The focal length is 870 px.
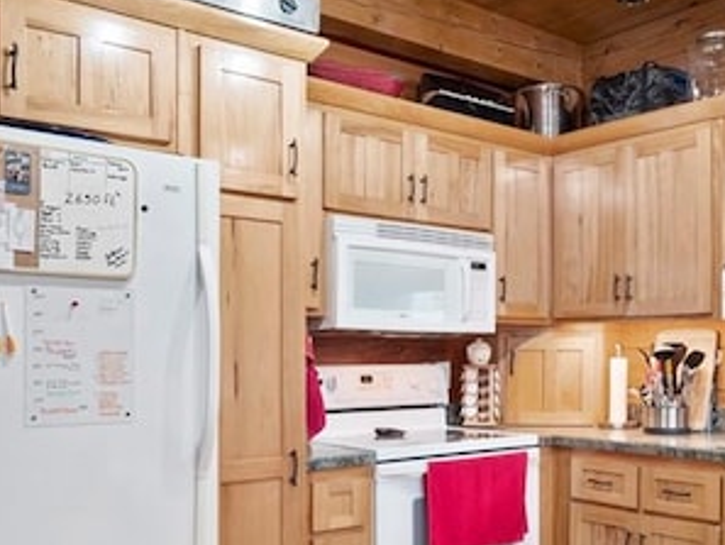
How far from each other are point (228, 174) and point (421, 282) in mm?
951

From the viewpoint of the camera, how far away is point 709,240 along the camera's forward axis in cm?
308

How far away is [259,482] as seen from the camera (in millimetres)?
2539

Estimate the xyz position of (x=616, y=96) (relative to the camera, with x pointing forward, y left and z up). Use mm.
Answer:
(3547, -1046, 720)

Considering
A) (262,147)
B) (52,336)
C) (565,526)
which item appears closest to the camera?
(52,336)

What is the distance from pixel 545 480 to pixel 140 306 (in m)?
1.76

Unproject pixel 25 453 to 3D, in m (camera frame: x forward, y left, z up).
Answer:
(1.99, 0.72, -0.40)

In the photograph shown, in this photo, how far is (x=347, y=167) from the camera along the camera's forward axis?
3133mm

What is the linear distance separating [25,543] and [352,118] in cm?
178

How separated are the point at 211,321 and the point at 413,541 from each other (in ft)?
3.59

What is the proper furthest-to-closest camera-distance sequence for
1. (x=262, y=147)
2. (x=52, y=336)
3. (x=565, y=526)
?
(x=565, y=526) > (x=262, y=147) > (x=52, y=336)

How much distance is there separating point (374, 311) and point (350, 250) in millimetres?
233

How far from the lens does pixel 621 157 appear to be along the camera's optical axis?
342 centimetres

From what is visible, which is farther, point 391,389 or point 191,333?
point 391,389

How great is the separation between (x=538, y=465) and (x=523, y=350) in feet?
2.28

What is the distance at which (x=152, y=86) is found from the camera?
2.48 meters

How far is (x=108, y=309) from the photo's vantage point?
2119 millimetres

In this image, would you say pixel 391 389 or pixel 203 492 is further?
pixel 391 389

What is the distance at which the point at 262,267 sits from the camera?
102 inches

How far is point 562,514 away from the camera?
321 cm

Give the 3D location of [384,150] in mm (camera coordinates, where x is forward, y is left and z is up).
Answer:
(3228, -89, 437)

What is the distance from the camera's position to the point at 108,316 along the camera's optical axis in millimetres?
2116

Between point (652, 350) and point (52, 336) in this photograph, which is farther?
point (652, 350)
